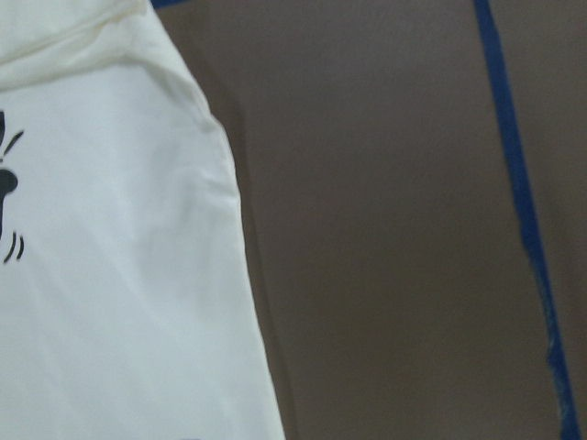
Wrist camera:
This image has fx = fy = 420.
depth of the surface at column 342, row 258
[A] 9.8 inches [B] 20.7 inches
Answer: [A] 9.8 inches
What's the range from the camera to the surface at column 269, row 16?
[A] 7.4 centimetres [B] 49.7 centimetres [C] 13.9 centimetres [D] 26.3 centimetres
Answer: [D] 26.3 centimetres
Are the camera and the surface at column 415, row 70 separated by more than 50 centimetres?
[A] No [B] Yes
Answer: [A] No
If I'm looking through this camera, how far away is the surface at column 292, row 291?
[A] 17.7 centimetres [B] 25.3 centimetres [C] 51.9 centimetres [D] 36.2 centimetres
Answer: [B] 25.3 centimetres
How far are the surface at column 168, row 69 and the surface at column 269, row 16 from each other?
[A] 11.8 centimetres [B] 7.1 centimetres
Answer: [B] 7.1 centimetres
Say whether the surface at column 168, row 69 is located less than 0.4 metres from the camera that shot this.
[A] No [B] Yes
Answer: [B] Yes
